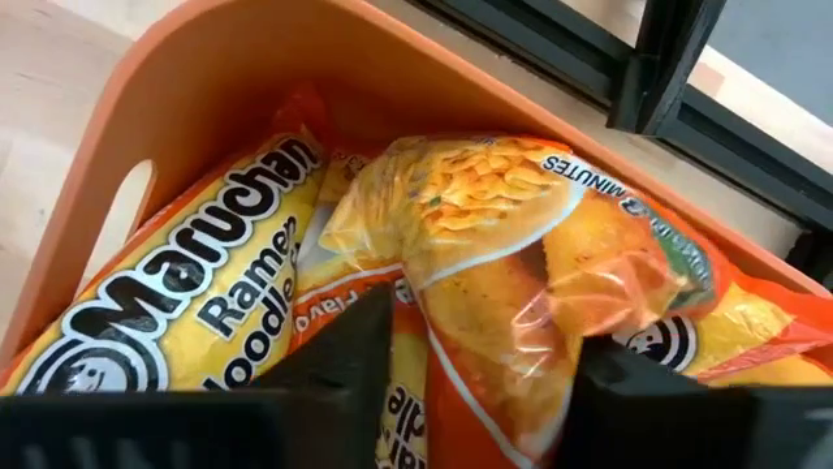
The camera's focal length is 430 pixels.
The vertical component of the orange packet at pixel (508, 248)'s offset from the gripper axis, in the wrist image, is 26 mm up.
The sideways correction needed to align the end effector with the orange packet at pixel (508, 248) is 7 mm to the right.
